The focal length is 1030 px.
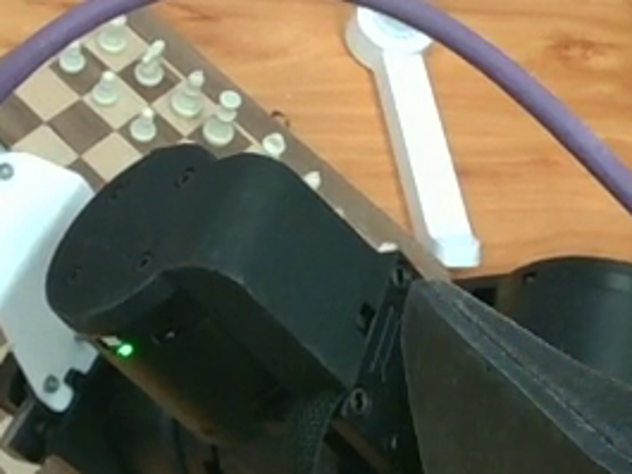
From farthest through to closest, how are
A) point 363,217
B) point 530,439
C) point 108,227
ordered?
point 363,217
point 108,227
point 530,439

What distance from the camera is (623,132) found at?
2.505 ft

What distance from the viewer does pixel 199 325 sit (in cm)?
24.3

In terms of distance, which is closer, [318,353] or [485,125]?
[318,353]

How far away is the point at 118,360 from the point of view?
25.2 cm

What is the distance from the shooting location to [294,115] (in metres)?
0.69

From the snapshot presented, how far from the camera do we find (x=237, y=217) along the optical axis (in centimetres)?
23.6

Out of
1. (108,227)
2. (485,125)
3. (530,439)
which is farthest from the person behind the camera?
(485,125)

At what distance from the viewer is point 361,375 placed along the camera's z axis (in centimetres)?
25.3

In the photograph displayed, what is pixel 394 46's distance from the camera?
2.324ft

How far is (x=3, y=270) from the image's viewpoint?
0.30m

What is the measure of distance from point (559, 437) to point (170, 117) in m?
0.55

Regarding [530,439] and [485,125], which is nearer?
[530,439]

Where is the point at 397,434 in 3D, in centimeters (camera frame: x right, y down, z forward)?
(1.8, 4.7, 25.8)

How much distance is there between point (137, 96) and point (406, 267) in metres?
0.39

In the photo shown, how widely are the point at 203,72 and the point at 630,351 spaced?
0.44 metres

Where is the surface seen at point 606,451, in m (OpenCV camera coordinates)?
(0.023, 0.017, 0.089)

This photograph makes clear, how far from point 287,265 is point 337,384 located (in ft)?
0.10

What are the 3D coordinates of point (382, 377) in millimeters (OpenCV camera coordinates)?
(15, 34, 259)

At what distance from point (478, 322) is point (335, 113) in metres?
0.58

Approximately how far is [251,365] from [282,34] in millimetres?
498

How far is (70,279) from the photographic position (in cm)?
25.8
